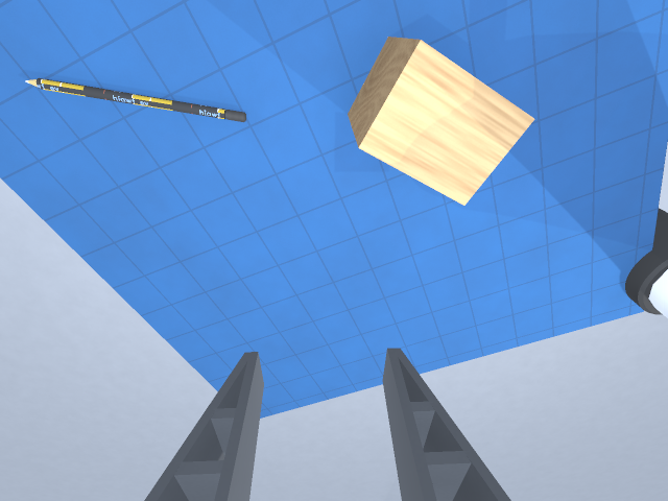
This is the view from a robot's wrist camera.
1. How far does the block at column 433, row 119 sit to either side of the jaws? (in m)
Right: 0.059 metres.
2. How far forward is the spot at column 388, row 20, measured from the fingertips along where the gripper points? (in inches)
7.9 inches.
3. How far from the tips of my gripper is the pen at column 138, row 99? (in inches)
9.3 inches.
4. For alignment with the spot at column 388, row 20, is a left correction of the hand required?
No.
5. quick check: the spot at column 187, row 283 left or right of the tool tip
Left.
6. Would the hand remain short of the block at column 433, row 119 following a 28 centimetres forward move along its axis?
No.
